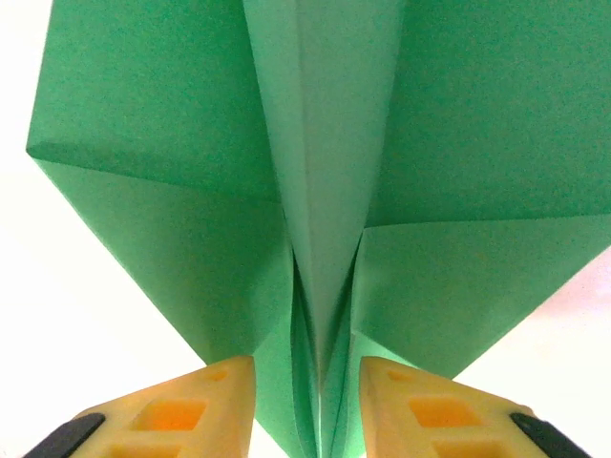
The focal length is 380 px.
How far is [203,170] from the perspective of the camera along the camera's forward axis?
0.08m

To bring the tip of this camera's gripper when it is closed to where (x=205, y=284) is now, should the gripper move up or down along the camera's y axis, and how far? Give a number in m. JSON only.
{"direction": "up", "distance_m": 0.024}

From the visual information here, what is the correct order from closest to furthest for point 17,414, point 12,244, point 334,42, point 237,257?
point 334,42 → point 237,257 → point 12,244 → point 17,414

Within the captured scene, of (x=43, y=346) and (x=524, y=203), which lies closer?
(x=524, y=203)

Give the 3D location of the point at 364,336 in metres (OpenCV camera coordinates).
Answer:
(0.013, 0.023, 0.085)

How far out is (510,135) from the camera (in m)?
0.08

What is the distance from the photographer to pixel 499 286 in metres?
0.08

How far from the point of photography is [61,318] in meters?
0.12

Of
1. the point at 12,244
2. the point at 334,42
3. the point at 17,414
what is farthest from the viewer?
the point at 17,414

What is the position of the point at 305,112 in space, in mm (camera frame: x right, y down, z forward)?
(0, -21, 65)

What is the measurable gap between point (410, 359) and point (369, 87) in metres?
0.06

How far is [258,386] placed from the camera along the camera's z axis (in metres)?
0.09

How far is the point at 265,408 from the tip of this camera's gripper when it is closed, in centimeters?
1.5

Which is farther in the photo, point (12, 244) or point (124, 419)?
point (12, 244)

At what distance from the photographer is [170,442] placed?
0.06 metres

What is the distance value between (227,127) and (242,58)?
0.01 m

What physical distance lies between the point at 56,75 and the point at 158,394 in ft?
0.21

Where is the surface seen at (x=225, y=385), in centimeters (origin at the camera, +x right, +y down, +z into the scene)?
(-1.6, 3.0, 7.4)

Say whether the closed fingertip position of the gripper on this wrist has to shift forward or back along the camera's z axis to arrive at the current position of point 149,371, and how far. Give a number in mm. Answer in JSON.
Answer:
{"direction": "forward", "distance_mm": 31}

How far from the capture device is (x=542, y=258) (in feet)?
0.27

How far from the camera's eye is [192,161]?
0.254 ft

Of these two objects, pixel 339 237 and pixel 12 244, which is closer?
pixel 339 237

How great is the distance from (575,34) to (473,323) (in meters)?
0.06

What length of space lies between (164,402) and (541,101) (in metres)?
0.10

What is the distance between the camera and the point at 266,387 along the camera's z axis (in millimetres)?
92

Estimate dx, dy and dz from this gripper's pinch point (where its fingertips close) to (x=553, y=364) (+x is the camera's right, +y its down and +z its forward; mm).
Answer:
(69, 2, 11)
